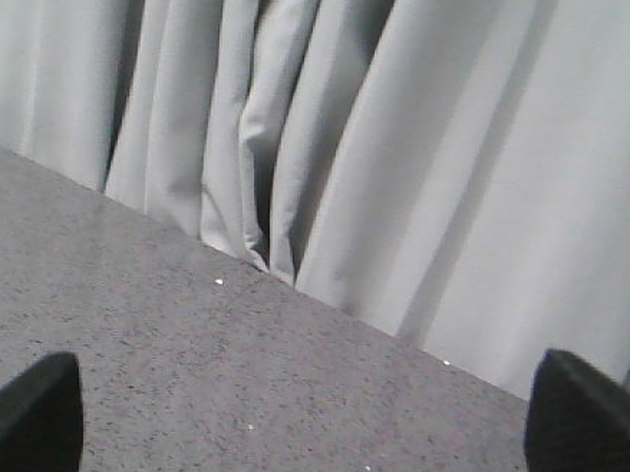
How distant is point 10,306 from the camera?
536mm

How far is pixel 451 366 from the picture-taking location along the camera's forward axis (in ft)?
2.054

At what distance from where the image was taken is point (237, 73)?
23.83 inches

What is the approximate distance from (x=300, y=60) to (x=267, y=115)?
5.5cm

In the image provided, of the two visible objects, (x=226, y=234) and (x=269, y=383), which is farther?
(x=226, y=234)

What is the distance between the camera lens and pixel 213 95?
2.105 feet

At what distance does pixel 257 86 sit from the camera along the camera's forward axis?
23.58 inches

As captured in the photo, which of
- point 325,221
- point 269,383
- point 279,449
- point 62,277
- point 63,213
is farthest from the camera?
point 63,213

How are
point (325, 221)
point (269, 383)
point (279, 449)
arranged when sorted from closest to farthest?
point (279, 449), point (269, 383), point (325, 221)

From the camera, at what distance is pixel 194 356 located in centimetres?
54.4

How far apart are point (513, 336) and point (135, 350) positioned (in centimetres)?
31.2

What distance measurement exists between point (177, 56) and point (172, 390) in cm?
30.0

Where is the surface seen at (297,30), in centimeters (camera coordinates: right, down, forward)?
(-1.4, -16.9, 57.2)

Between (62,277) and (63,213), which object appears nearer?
(62,277)

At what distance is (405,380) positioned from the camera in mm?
590

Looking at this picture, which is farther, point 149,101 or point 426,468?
point 149,101

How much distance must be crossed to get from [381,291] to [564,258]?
172 millimetres

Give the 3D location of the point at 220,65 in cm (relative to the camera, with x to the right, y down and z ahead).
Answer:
(-8.4, -15.1, 61.7)

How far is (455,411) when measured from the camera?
57.2 cm

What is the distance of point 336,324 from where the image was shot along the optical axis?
637mm

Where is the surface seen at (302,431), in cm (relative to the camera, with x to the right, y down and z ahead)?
(-0.9, 13.7, 50.2)

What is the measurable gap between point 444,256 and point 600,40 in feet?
0.724

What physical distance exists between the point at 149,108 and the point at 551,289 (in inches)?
15.71
